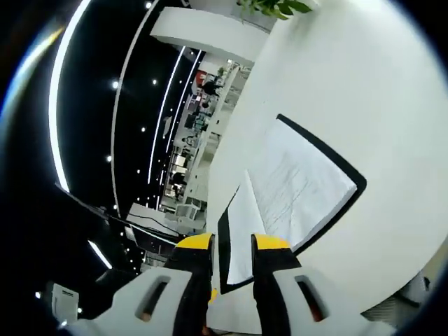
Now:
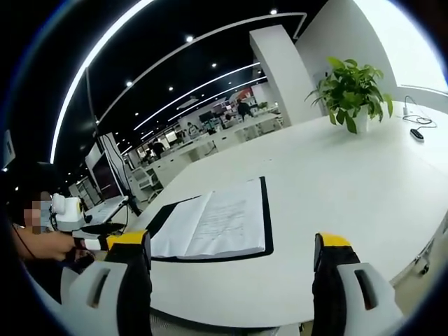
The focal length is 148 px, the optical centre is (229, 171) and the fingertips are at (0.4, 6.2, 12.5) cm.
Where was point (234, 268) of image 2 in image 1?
[339, 235]
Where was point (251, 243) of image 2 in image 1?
[335, 191]
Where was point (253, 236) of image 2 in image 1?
[332, 181]
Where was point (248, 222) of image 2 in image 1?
[310, 169]
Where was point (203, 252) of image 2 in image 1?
[290, 244]
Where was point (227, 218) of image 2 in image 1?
[284, 184]
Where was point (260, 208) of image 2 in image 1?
[307, 144]
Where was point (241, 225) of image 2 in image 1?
[305, 180]
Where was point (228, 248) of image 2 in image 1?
[314, 218]
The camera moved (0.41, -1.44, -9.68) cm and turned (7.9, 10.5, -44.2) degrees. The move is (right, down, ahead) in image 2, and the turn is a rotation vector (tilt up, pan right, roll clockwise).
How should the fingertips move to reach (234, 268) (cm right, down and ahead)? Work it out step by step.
In image 1: (339, 235)
Lens distortion: too large to triangulate
Depth by eye ~ 23.2 cm
Right of the camera ~ 0.9 cm
Down from the camera ~ 18.1 cm
Offset = (right, down, depth) - fingertips = (0.9, 18.1, 23.2) - (0.4, 6.2, 12.5) = (0.5, 11.9, 10.7) cm
Between the fingers? no
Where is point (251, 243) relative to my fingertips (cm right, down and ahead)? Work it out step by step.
In image 1: (335, 191)
Lens distortion: too large to triangulate
Depth by eye ~ 25.9 cm
Right of the camera ~ 4.2 cm
Down from the camera ~ 13.9 cm
Offset = (right, down, depth) - fingertips = (4.2, 13.9, 25.9) - (0.4, 6.2, 12.5) = (3.8, 7.7, 13.4) cm
Between the fingers? no
